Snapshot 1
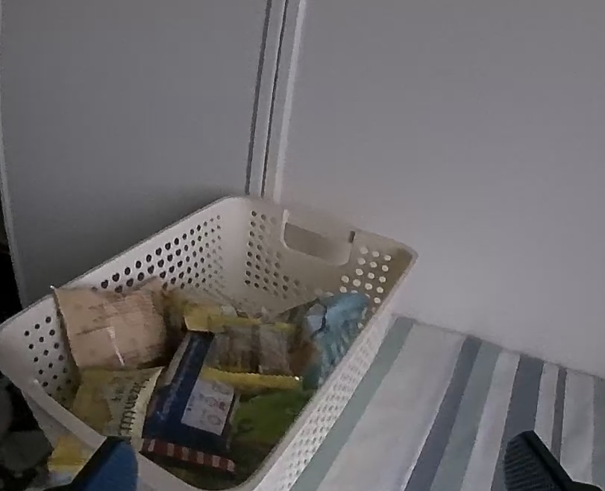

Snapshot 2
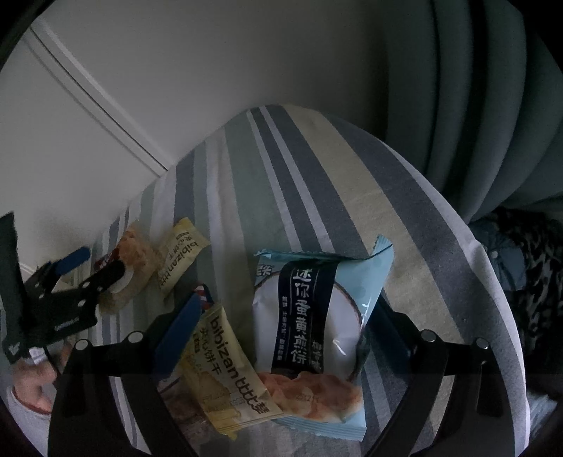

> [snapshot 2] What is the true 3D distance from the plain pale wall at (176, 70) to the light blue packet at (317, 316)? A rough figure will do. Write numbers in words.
twenty-eight centimetres
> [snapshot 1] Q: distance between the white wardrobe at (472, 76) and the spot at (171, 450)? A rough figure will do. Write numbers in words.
thirty-six centimetres
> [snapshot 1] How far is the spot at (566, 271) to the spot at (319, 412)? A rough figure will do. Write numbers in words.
thirty centimetres
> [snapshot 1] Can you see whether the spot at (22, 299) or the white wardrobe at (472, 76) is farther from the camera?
the spot at (22, 299)
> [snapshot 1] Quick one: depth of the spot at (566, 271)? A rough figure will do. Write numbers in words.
forty centimetres
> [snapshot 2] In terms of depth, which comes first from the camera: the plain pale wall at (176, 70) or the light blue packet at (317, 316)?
the light blue packet
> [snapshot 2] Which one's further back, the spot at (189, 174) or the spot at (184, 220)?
the spot at (189, 174)
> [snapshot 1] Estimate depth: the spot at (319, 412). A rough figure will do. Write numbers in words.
twenty-four centimetres
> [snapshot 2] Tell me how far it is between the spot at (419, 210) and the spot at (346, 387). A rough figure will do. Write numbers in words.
eleven centimetres
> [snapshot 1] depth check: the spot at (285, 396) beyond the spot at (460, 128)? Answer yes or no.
no
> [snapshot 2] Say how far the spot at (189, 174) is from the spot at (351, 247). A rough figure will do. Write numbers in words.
twenty centimetres
